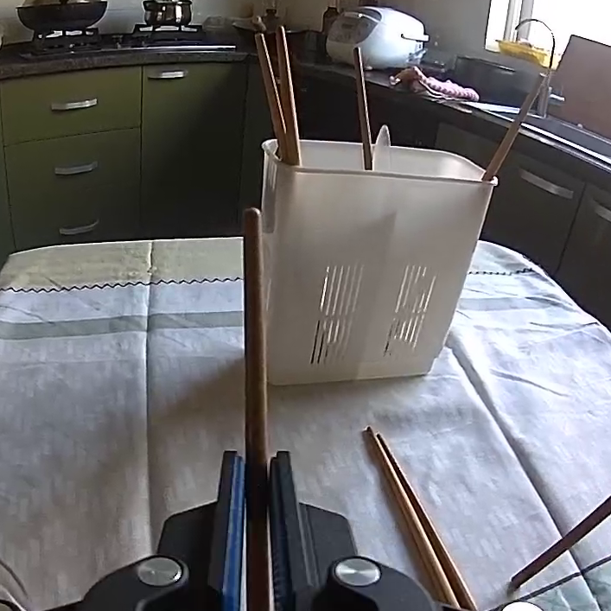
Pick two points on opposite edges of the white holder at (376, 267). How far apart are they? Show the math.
True span: about 16.8 cm
Edges: (374, 142), (385, 380)
Span in the image = sqrt((385 - 374)^2 + (380 - 142)^2) = 238 px
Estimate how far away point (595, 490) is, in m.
0.30
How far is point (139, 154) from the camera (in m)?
1.72
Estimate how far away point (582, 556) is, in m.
0.26
